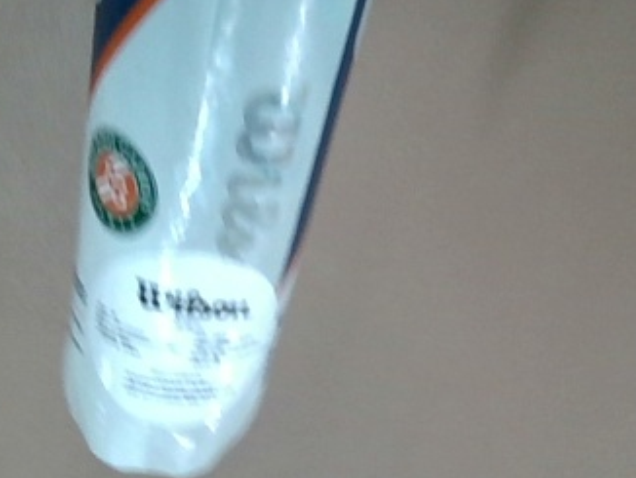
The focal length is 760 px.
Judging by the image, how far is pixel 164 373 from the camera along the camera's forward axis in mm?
244

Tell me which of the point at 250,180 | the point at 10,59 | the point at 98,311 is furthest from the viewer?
the point at 10,59

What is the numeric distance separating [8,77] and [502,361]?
23.4 centimetres

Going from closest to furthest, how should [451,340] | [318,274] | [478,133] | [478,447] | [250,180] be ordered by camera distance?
[250,180] → [478,133] → [318,274] → [451,340] → [478,447]

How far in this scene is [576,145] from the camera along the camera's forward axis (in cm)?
29.4

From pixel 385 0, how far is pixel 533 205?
0.332ft

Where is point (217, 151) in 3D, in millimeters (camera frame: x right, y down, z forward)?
(-26, -23, 206)

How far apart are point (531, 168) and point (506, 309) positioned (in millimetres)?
67

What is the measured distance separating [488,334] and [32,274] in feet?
0.643

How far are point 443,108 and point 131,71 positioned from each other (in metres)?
0.125

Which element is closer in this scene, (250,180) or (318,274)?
(250,180)

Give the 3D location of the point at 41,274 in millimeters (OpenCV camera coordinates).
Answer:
(-110, 15, 308)

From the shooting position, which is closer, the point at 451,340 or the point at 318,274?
the point at 318,274

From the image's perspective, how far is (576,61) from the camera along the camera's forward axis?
278 millimetres

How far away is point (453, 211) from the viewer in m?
0.305

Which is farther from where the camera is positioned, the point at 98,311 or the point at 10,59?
the point at 10,59

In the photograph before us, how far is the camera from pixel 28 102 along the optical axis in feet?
0.897

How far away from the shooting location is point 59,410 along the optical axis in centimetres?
34.3

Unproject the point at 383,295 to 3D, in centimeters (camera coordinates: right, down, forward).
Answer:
(2.8, 2.5, 32.3)

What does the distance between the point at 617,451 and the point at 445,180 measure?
19.3 centimetres

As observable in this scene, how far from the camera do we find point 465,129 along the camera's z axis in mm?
288

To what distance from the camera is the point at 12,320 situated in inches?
12.52

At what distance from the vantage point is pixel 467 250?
0.315 m
